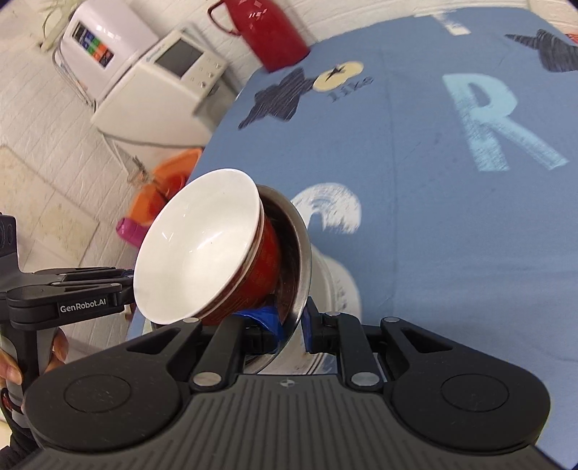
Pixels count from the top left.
The steel bowl located at (294, 250) is at a depth of 0.13 meters.
As far as I can tell, the spot at pixel (431, 317) is 0.19 meters from the camera.
The picture puts the spot at pixel (505, 234) at a depth of 0.18 meters.
